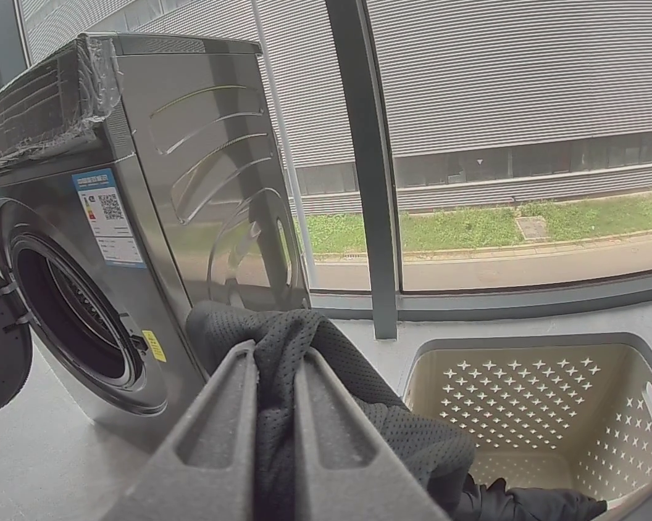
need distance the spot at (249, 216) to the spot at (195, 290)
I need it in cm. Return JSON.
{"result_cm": 17.1}
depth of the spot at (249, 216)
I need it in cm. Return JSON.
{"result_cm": 49.3}
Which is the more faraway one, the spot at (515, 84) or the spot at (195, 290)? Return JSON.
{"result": "spot at (515, 84)"}
